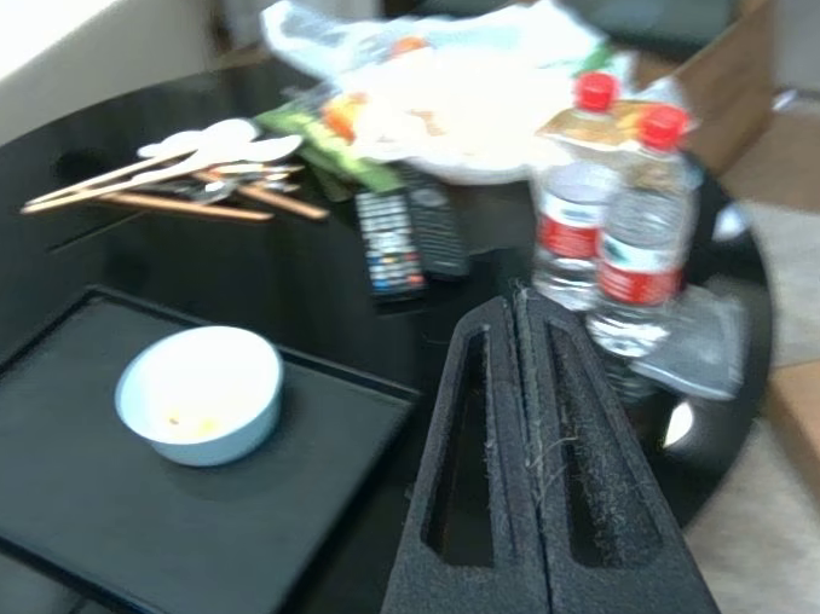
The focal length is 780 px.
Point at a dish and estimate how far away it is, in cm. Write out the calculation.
Position in the image: (201, 394)
Edges: (118, 385), (281, 405)
Size in the image = √((281 - 118)² + (405 - 385)²) = 164 px
Actual size ≈ 13.3 cm
Distance = focal length · actual size / size in the image = 780 · 13.3 / 164 = 63.3 cm
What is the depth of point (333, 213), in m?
0.856
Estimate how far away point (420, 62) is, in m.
0.900
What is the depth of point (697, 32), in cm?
190.1
